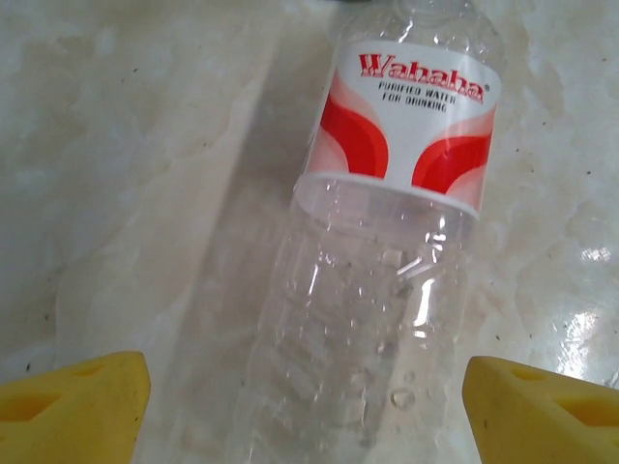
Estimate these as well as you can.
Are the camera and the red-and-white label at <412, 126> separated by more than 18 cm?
no

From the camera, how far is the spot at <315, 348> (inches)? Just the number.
6.3

